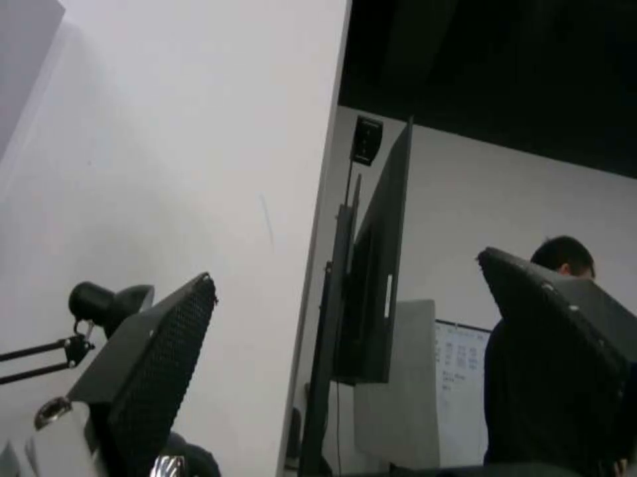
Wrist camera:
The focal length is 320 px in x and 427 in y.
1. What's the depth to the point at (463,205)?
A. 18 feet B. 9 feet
B.
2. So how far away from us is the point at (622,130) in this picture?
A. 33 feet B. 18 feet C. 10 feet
C.
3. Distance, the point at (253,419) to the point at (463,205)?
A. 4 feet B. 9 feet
B.
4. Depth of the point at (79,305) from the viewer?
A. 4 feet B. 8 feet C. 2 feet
C.
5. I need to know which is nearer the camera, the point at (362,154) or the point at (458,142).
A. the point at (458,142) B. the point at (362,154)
B.
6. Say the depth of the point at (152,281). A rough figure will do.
3 feet.
